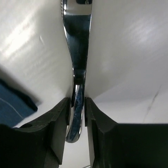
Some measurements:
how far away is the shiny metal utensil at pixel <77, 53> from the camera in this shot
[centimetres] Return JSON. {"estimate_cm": 11}
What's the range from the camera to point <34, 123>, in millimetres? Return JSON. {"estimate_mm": 79}
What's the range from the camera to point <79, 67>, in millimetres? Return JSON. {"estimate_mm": 122}
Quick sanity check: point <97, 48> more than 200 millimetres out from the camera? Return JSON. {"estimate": false}
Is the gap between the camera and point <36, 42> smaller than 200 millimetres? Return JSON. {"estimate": true}
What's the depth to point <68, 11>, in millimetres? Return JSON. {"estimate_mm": 96}
